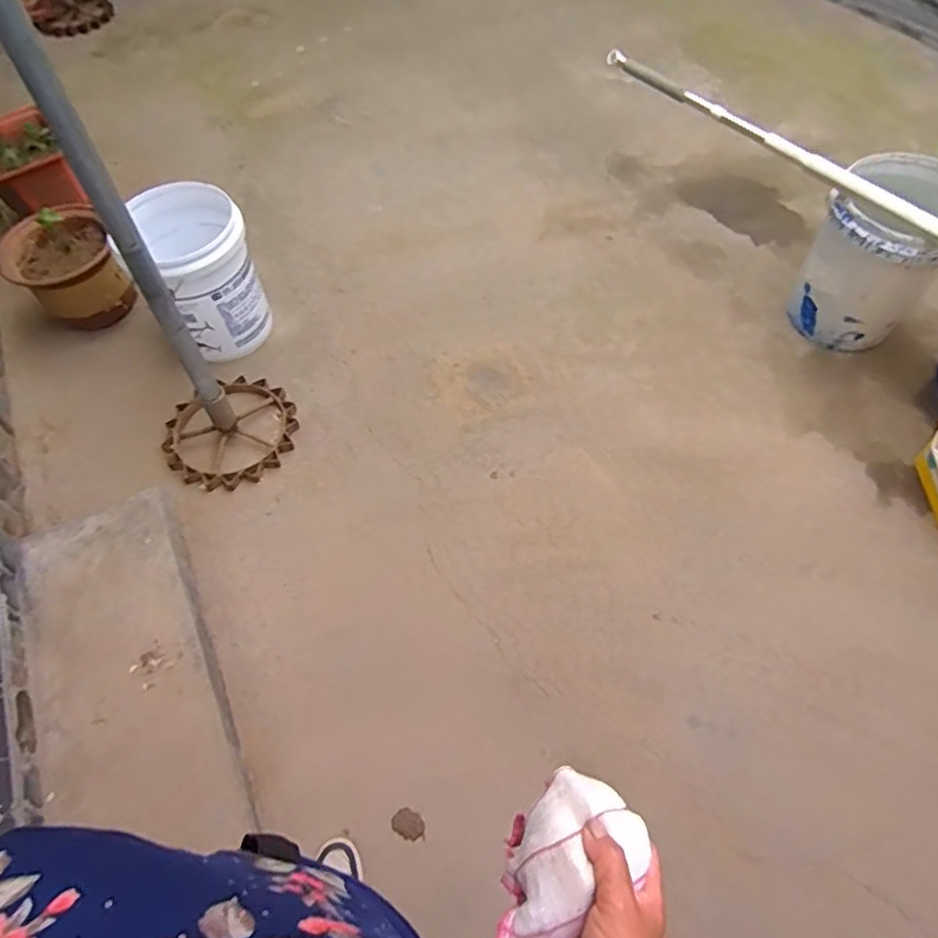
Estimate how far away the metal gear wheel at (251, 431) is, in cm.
150.1
